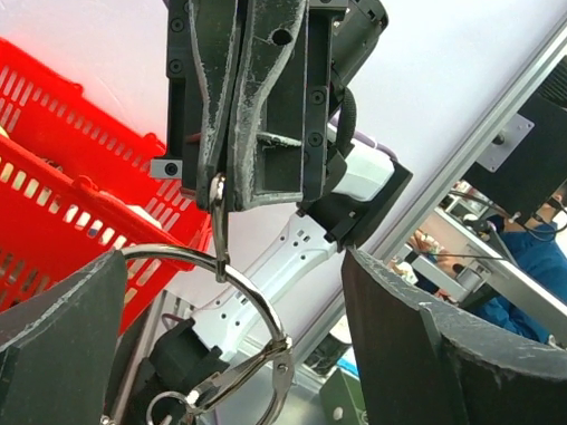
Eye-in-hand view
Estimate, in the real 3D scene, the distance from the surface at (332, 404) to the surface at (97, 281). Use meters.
About 0.843 meters.
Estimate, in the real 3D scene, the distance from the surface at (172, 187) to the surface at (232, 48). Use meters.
About 0.641 meters.
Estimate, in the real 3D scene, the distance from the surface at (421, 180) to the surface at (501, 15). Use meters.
About 0.284 meters.
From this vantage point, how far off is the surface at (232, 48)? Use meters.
About 0.176 meters.
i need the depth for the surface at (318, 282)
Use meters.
About 0.903 meters.
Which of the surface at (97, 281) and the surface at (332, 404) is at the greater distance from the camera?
The surface at (332, 404).
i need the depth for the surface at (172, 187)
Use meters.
About 0.794 meters.
